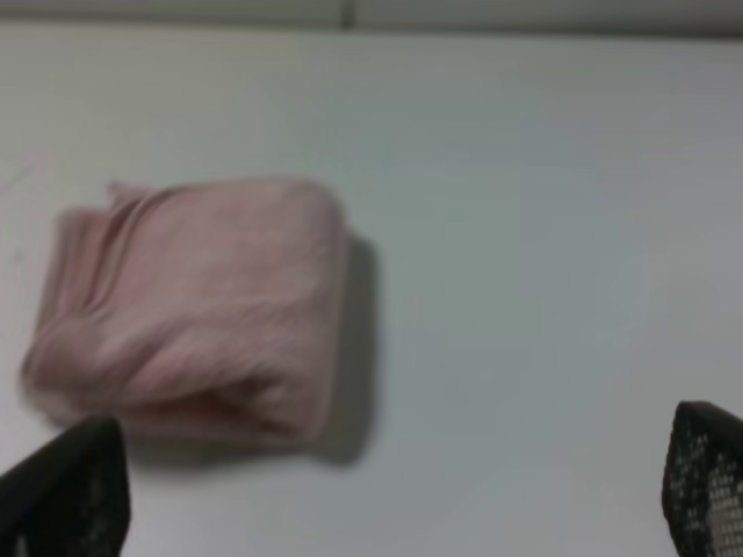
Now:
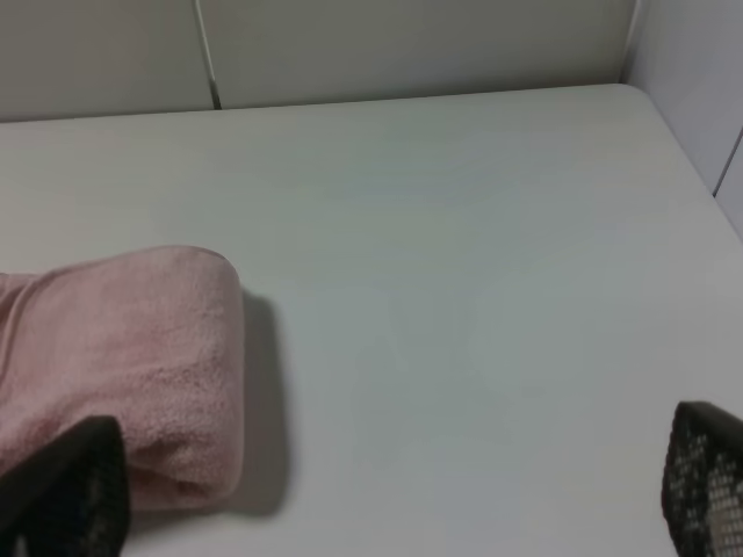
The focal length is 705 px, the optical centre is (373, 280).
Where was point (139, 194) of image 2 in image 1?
[258, 117]
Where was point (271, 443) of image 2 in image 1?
[359, 391]
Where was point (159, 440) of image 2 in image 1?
[252, 376]
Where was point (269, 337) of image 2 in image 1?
[369, 282]
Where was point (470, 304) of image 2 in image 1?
[584, 276]
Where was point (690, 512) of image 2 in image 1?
on the gripper
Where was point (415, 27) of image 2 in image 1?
out of view
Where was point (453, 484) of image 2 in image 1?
[540, 464]
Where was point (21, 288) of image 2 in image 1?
[137, 202]
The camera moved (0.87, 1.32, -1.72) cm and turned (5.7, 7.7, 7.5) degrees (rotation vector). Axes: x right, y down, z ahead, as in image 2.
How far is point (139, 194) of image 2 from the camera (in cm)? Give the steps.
Match in image 1: (258, 117)
Lens distortion: small
Corrected for the turn = (258, 117) rotated by (-5.7, -7.7, -7.5) degrees = (145, 208)
Disparity in y = 208 - 194 = 14 px
Pixels from centre = 208 - 280 = -72 px
Depth = (focal length × move down - pixels from centre × move ahead) / disparity = (705 × 1.32 - (-72) × (-1.72)) / 14 = (930.6 - 123.84) / 14 = 806.76 / 14 = 57.6 cm
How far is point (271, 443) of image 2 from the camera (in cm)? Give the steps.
Match in image 1: (359, 391)
Lens distortion: small
Corrected for the turn = (359, 391) rotated by (-5.7, -7.7, -7.5) degrees = (282, 473)
Disparity in y = 473 - 443 = 30 px
Pixels from centre = 473 - 280 = 193 px
Depth = (focal length × move down - pixels from centre × move ahead) / disparity = (705 × 1.32 - 193 × (-1.72)) / 30 = (930.6 - (-331.96)) / 30 = 1262.56 / 30 = 42.1 cm
